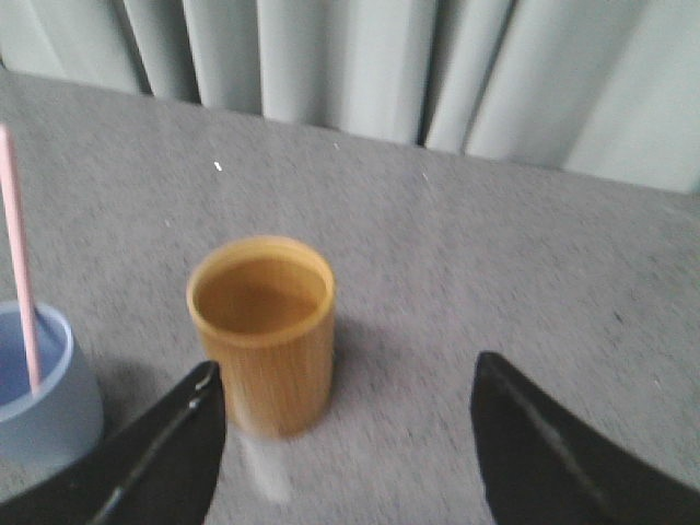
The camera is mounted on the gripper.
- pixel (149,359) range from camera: 0.416 m
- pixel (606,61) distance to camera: 0.522 m
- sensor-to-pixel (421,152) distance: 0.605 m
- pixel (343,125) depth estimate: 0.644 m
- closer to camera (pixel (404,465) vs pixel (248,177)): pixel (404,465)
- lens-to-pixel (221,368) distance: 0.303 m
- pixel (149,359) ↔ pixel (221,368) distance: 0.140 m
